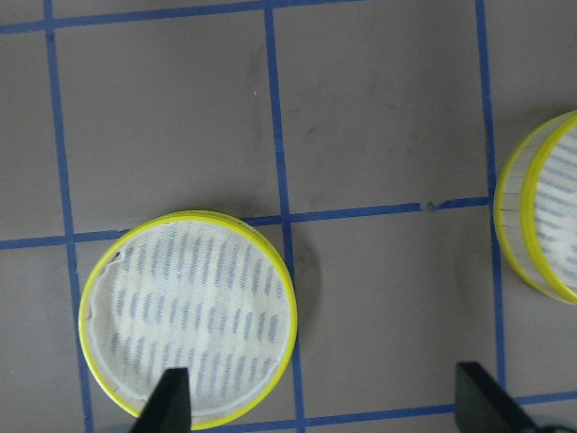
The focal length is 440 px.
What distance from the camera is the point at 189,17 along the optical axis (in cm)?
48.0

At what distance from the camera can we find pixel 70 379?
502 millimetres

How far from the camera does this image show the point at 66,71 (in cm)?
48.2

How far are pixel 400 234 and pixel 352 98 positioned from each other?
16.4 centimetres

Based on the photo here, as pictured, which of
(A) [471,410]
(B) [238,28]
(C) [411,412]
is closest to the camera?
(A) [471,410]

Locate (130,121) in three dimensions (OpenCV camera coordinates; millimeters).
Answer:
(-176, -106, 486)

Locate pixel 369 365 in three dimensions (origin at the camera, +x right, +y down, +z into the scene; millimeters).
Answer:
(94, 173, 508)

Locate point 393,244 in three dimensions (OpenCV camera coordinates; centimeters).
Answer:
(12.1, 3.2, 50.0)

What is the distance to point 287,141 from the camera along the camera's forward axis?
49.0 centimetres

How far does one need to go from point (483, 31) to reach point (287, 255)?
0.34 metres

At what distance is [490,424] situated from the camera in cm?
12.1

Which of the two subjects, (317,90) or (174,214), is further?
(317,90)

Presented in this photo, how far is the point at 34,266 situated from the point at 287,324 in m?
0.29

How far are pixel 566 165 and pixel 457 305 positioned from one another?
0.632 ft

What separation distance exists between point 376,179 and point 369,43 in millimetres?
152

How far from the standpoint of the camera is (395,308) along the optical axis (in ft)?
1.66

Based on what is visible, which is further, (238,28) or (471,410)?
(238,28)

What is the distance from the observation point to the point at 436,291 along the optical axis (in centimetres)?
50.5

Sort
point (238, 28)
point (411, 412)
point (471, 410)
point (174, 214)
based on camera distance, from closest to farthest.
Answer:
point (471, 410)
point (174, 214)
point (238, 28)
point (411, 412)

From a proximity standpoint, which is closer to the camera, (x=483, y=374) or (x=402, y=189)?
(x=483, y=374)

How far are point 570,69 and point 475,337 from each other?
32.6 centimetres

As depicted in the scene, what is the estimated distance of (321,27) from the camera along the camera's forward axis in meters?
0.48

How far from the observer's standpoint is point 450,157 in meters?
0.49
